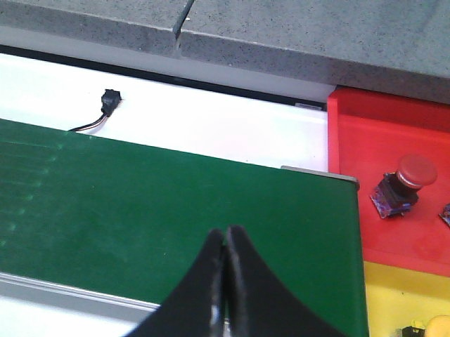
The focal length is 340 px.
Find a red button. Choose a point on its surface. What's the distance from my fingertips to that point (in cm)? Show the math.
Where the fingertips would meet: at (229, 254), depth ≈ 11.7 cm
Red button: at (418, 172), depth ≈ 33.7 cm
Forward = object depth − fingertip depth = 33.7 − 11.7 = 22.0 cm
Right of the fingertips ≈ 18.4 cm
Down from the fingertips ≈ -2.1 cm
Total distance = √(forward² + right² + down²) = √(22.0² + 18.4² + (-2.1)²) = 28.8 cm
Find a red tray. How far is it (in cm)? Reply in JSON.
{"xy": [375, 128], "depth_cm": 47.1}
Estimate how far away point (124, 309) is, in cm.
27.4
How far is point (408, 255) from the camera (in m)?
0.36
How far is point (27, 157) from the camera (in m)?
0.33
